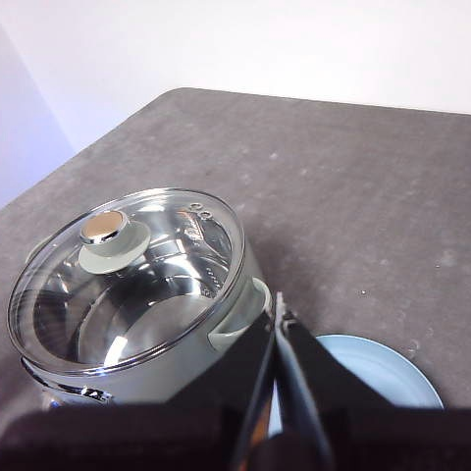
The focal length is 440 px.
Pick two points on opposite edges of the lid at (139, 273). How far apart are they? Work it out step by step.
Actual span ≈ 22.8 cm
Edge pixels: (12, 338), (238, 224)
Apparent span = √((238 − 12)² + (338 − 224)²) = 253 px
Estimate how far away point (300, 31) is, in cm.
83.4
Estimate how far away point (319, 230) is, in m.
0.621
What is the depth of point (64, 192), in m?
0.826
